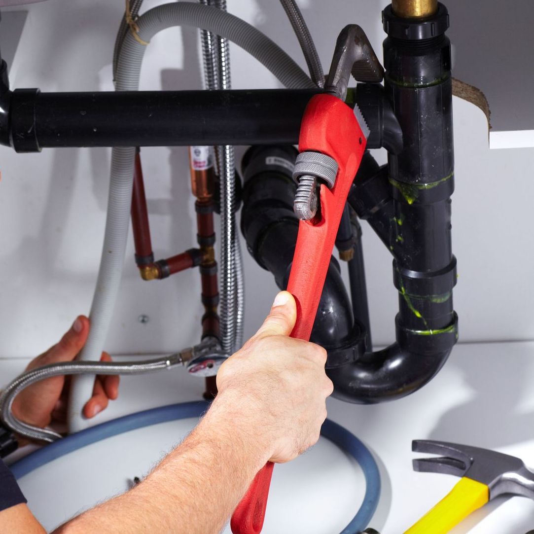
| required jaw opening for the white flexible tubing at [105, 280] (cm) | 2 |
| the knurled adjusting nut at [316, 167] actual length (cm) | 3 |
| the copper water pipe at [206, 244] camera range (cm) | 108 |
